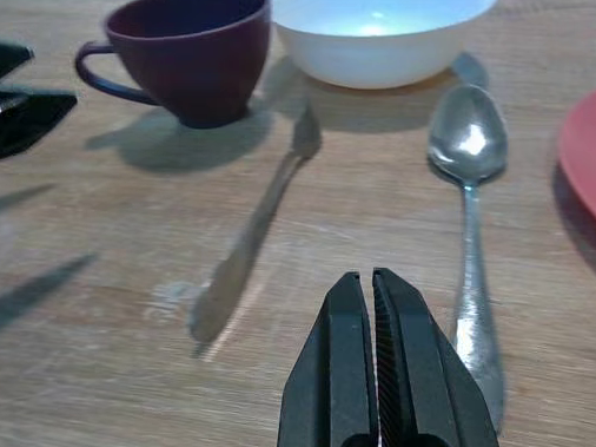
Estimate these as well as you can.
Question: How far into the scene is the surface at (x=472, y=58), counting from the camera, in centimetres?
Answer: Roughly 34 cm from the viewpoint.

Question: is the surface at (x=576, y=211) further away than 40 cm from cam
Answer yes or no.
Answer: No

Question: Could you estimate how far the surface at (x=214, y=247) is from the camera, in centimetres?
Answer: The depth is 23 cm.

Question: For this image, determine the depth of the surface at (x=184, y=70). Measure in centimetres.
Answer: I'd say 26 cm.

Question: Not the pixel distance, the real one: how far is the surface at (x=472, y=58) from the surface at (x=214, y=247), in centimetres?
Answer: I get 24 cm.

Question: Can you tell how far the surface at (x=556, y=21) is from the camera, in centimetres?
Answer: It's 38 cm away.

